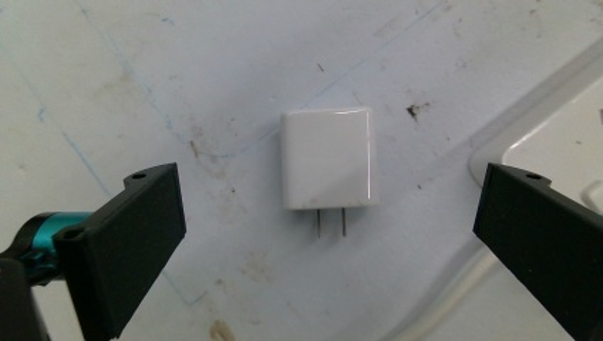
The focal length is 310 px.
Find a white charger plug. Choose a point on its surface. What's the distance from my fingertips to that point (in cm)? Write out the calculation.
Where the fingertips would meet: at (329, 176), depth ≈ 11.2 cm
White charger plug: at (327, 157), depth ≈ 15.1 cm
Forward = object depth − fingertip depth = 15.1 − 11.2 = 3.9 cm
Right of the fingertips ≈ 0.3 cm
Down from the fingertips ≈ -0.9 cm
Distance = √(forward² + right² + down²) = √(3.9² + 0.3² + (-0.9)²) = 4.0 cm
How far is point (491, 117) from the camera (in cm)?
17.4
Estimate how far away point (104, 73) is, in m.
0.182
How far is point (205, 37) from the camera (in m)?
0.182
